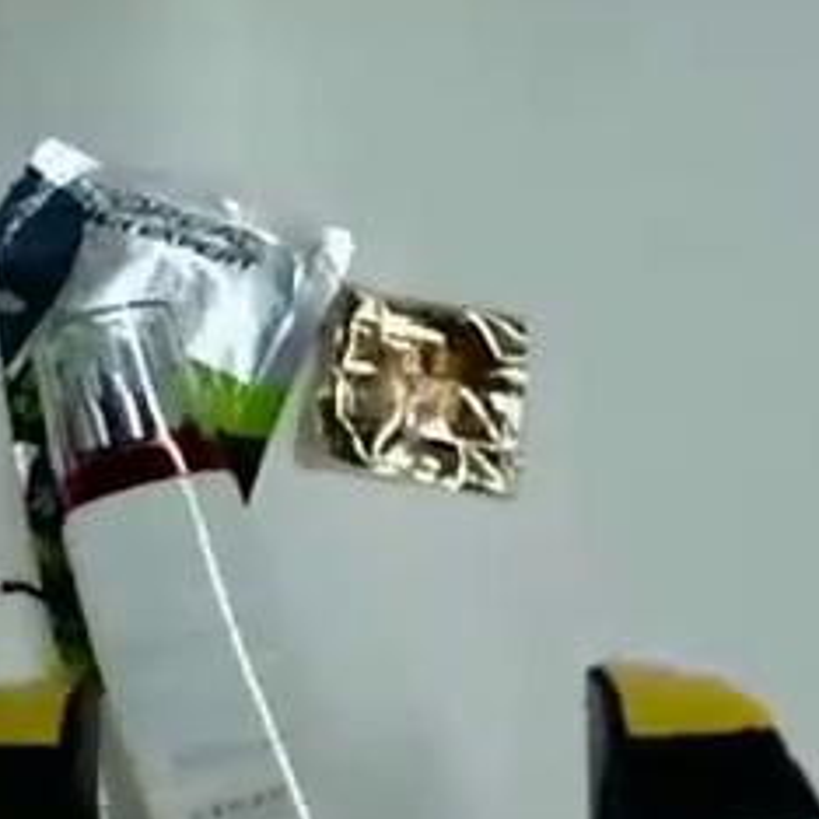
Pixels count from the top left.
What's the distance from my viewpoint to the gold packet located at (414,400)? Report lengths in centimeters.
21.1
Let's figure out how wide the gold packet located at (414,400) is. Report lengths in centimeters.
6.0
